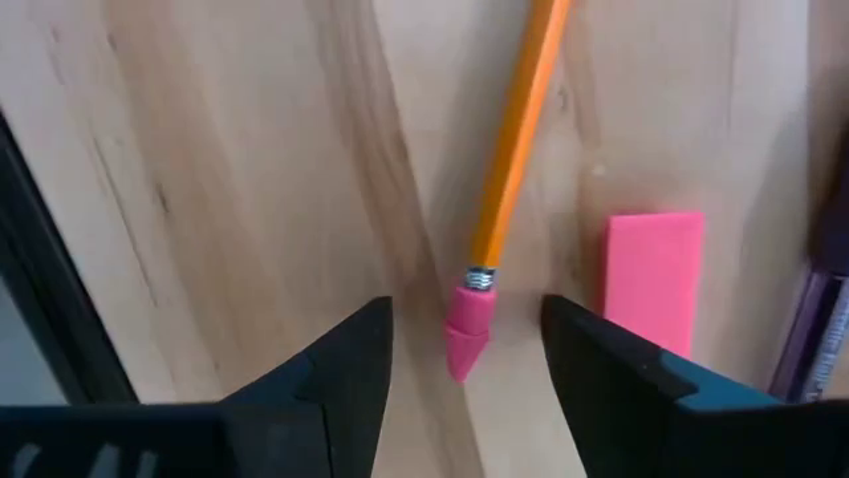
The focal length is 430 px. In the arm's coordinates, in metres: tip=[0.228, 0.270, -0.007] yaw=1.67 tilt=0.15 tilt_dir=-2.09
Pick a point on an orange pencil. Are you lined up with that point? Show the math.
Orange pencil: at (515, 140)
Spot straight below the gripper: (475, 313)
Error right in the image ≈ 0.007 m
Error up in the image ≈ 0.043 m
Image right, in the arm's axes = (cos(yaw), sin(yaw)) = (cos(1.67), sin(1.67)) = (-0.099, 0.995)
Image up, in the arm's axes = (-sin(yaw), cos(yaw)) = (-0.995, -0.099)
Move = error right × image right + error up × image up = 0.007 × (-0.099, 0.995) + 0.043 × (-0.995, -0.099) = (-0.043, 0.003) m
Target = tip + move = (0.228, 0.270) + (-0.043, 0.003) = (0.185, 0.273) m
Length of the move = √((-0.043)² + 0.003²) = 0.043 m
Lined up (within 0.02 m)? 0.043 ≥ 0.02, so no
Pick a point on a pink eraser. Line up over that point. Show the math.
Pink eraser: at (653, 276)
Spot straight below the gripper: (475, 313)
Error right in the image ≈ 0.040 m
Error up in the image ≈ 0.012 m
Image right, in the arm's axes = (cos(yaw), sin(yaw)) = (cos(1.67), sin(1.67)) = (-0.099, 0.995)
Image up, in the arm's axes = (-sin(yaw), cos(yaw)) = (-0.995, -0.099)
Move = error right × image right + error up × image up = 0.040 × (-0.099, 0.995) + 0.012 × (-0.995, -0.099) = (-0.016, 0.039) m
Target = tip + move = (0.228, 0.270) + (-0.016, 0.039) = (0.212, 0.309) m
Length of the move = √((-0.016)² + 0.039²) = 0.042 m
Lined up already (within 0.02 m)? 0.042 ≥ 0.02, so no
